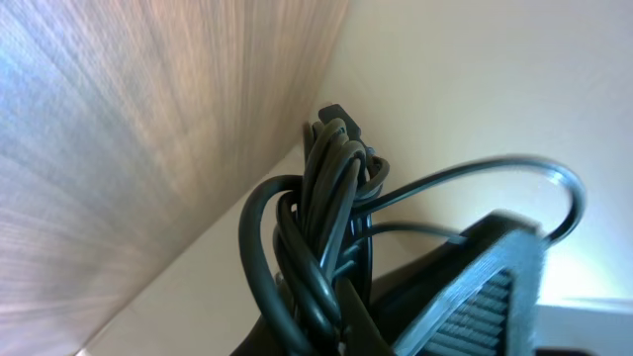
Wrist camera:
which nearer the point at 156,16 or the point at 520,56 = the point at 156,16
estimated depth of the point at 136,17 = 22.8 centimeters
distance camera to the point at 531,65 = 41.4 centimeters
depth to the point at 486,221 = 11.4 centimeters
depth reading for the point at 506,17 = 39.5 centimeters
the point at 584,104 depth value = 40.4 centimeters
